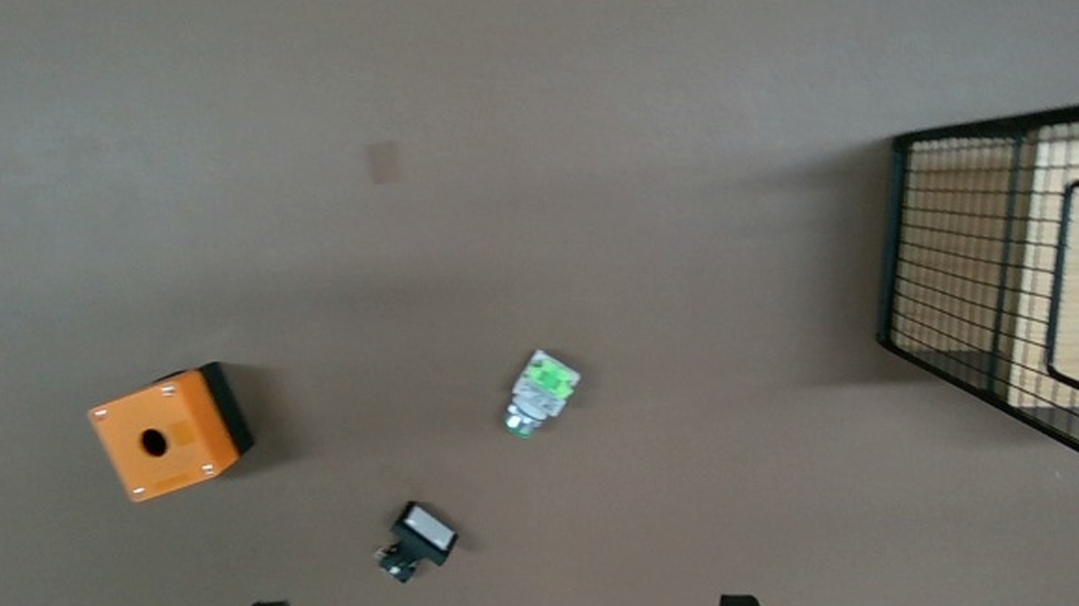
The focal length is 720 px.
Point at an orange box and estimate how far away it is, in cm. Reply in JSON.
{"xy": [179, 431], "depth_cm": 51.9}
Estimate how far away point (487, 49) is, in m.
0.52
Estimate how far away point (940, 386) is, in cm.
56.1
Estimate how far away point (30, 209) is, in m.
0.55
